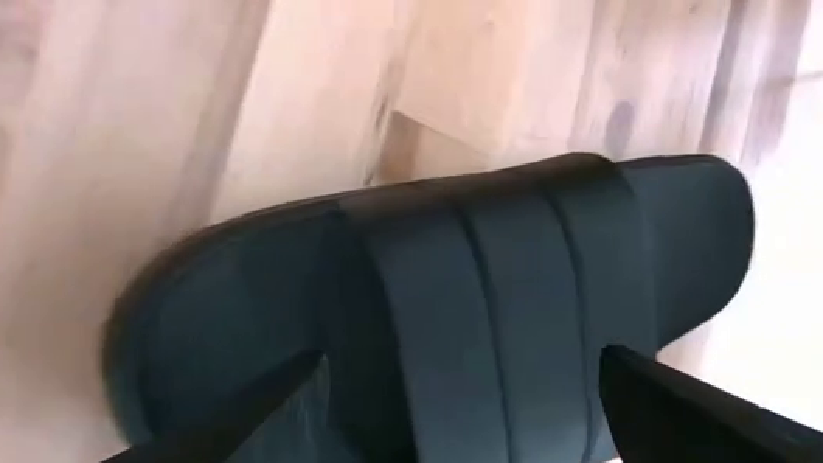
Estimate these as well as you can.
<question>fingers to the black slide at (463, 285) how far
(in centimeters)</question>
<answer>~2.5 centimeters.</answer>
